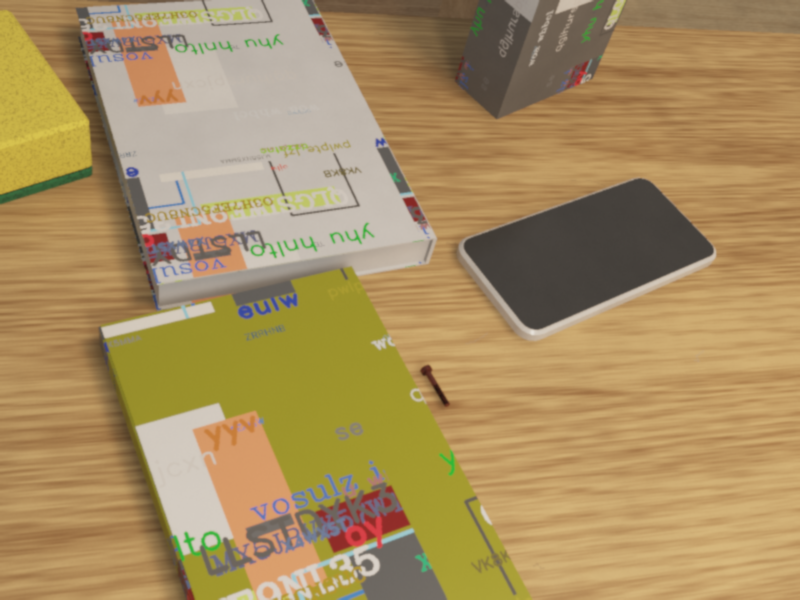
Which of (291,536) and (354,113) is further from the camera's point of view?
(354,113)

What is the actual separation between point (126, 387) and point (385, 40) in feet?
1.034

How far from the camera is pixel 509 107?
58.1 centimetres

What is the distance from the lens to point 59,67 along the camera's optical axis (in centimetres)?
53.5

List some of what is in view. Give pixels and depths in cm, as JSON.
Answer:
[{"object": "phone", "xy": [584, 257], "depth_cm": 51.1}]

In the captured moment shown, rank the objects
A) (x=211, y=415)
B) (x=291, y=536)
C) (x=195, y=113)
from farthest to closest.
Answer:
(x=195, y=113) > (x=211, y=415) > (x=291, y=536)

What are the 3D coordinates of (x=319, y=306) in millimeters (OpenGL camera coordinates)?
(-38, -3, -445)

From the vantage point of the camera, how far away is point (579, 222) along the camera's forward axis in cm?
52.7

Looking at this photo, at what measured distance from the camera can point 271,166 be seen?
1.604ft

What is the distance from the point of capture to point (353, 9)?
2153mm

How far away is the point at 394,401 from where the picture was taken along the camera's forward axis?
1.379 ft

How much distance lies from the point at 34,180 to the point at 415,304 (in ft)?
0.655

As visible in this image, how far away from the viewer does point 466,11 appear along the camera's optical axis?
1688 millimetres

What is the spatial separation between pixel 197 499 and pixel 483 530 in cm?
11.8

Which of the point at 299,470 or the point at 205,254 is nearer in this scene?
the point at 299,470

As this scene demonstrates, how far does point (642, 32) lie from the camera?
67.8 centimetres

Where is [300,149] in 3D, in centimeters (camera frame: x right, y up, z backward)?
(-5.3, 8.0, -50.1)

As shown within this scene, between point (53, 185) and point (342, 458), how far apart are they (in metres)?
0.212
